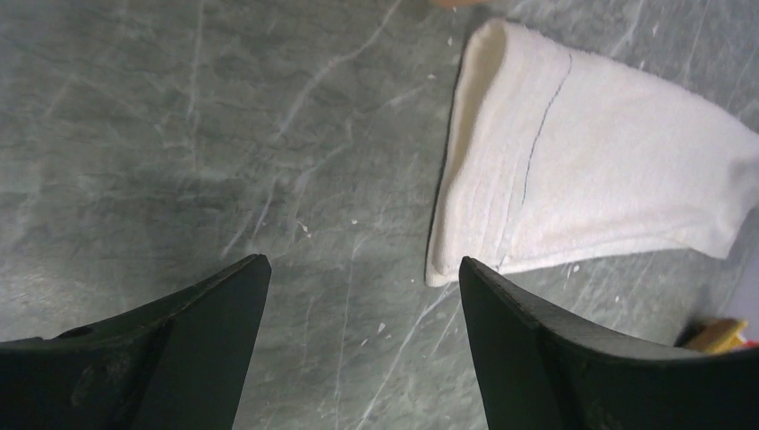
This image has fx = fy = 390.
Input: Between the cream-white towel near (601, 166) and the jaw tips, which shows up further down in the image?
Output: The jaw tips.
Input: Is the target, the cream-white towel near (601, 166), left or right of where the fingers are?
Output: Right.
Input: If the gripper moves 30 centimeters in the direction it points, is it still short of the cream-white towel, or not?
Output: Nope.
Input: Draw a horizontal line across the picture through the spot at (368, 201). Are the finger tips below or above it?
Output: Below.
